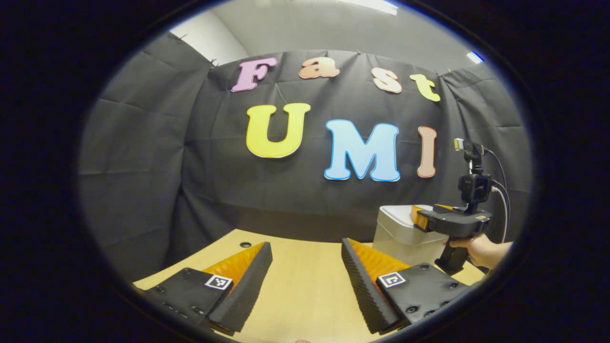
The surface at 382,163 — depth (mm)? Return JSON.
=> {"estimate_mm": 450}
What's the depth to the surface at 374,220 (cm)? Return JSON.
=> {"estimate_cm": 47.8}
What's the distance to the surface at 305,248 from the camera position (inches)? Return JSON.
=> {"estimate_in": 18.1}
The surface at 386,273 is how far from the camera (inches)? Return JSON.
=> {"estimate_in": 2.7}
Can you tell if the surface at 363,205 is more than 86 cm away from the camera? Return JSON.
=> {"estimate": false}
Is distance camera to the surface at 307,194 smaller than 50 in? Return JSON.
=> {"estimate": true}
